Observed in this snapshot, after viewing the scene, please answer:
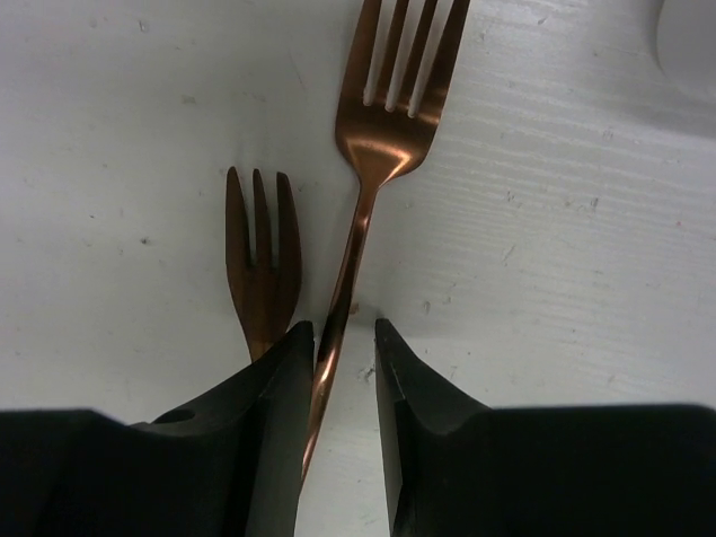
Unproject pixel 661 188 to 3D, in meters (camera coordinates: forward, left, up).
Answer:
(0.121, -0.083, 0.022)

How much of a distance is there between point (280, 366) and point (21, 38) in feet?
0.362

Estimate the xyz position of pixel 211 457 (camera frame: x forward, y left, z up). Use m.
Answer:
(0.051, 0.017, -0.022)

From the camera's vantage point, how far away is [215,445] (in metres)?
0.052

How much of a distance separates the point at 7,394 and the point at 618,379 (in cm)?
23.8

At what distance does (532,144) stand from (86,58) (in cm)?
12.1

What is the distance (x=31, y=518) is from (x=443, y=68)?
0.113m

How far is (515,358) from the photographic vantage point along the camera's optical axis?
0.151m

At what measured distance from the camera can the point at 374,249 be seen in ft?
0.450

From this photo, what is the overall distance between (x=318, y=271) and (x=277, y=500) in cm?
7.1

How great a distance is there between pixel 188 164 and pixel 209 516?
0.100m

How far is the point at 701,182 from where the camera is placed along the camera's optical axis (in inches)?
4.67

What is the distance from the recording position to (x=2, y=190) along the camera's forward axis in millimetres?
139

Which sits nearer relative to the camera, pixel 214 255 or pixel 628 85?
pixel 628 85

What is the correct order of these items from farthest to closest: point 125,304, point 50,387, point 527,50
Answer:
point 50,387, point 125,304, point 527,50

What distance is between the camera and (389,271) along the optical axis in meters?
0.140

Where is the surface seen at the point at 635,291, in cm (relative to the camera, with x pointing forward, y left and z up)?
(13.6, -8.5, -0.7)

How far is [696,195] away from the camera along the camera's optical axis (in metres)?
0.120

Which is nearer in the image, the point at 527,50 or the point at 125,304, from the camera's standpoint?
the point at 527,50

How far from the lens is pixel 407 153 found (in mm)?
120

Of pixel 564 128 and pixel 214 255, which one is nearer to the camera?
pixel 564 128

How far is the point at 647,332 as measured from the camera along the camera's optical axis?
0.142m

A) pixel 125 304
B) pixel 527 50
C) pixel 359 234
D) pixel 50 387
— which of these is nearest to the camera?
pixel 527 50
